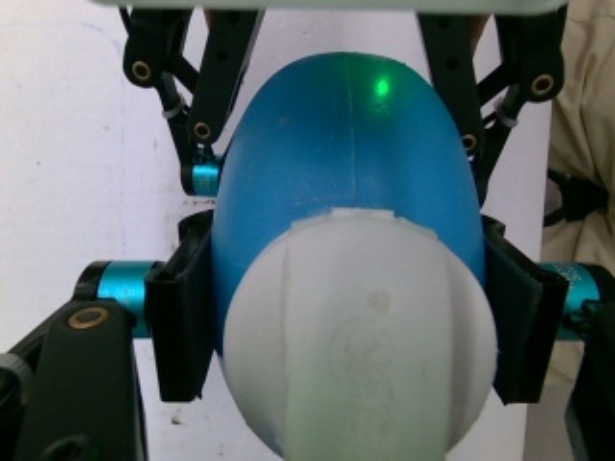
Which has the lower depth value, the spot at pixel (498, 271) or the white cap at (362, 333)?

The white cap at (362, 333) is the nearer one.

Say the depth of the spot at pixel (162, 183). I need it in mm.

Close to 304 millimeters.

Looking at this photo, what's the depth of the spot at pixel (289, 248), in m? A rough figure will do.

Approximately 0.06 meters.

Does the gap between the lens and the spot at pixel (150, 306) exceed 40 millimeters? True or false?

true

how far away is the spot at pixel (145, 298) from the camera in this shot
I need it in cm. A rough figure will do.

Around 8 centimeters.

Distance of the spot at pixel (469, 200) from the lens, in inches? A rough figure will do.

About 3 inches from the camera.

